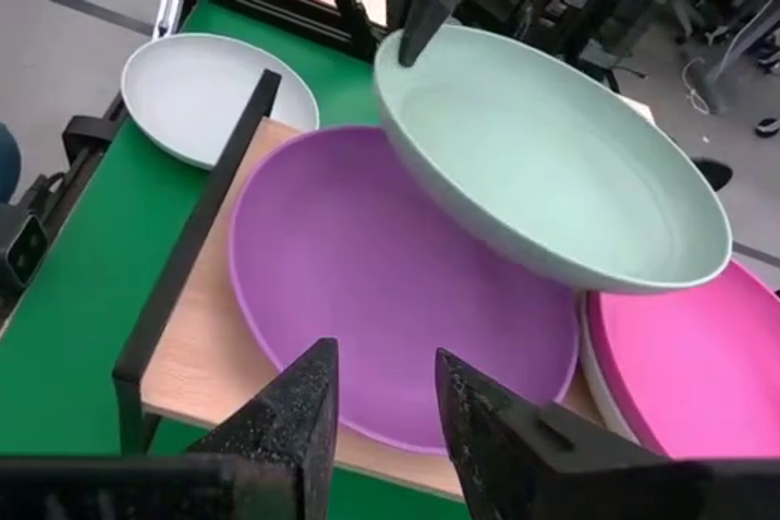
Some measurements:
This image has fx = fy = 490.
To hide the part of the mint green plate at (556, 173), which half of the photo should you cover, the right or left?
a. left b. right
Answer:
b
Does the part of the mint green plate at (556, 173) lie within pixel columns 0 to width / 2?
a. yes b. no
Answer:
b
